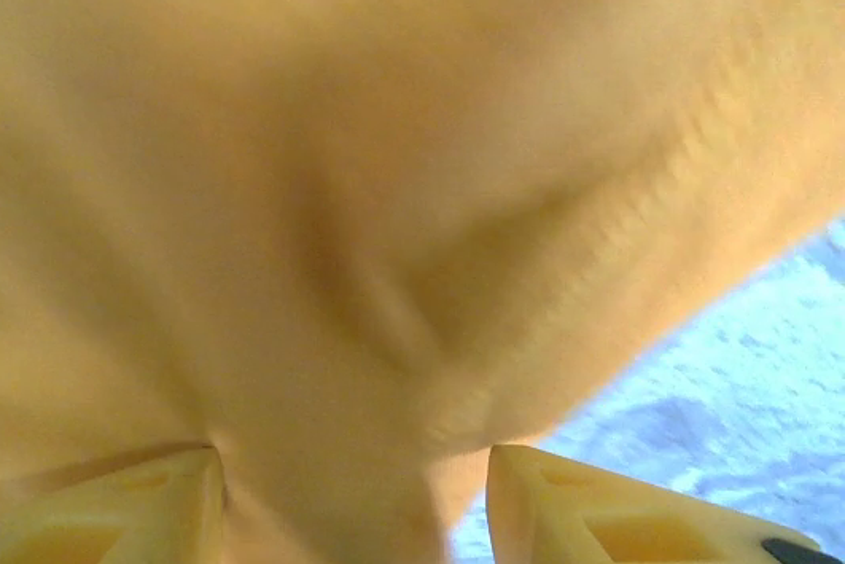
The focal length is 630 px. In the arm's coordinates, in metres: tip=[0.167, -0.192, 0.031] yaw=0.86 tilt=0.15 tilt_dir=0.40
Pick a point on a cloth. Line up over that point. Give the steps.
Cloth: pixel (315, 172)
Spot straight below the gripper: (342, 418)
Gap right in the image ≈ -0.003 m
Gap up in the image ≈ 0.043 m
Image right, in the arm's axes = (cos(yaw), sin(yaw)) = (cos(0.86), sin(0.86)) = (0.652, 0.758)
Image up, in the arm's axes = (-sin(yaw), cos(yaw)) = (-0.758, 0.652)
Move = gap right × image right + gap up × image up = -0.003 × (0.652, 0.758) + 0.043 × (-0.758, 0.652) = (-0.035, 0.026) m
Target = tip + move = (0.167, -0.192) + (-0.035, 0.026) = (0.132, -0.166) m
Length of the move = √((-0.035)² + 0.026²) = 0.044 m
Lined up to begin with (within 0.02 m)? 0.044 ≥ 0.02, so no
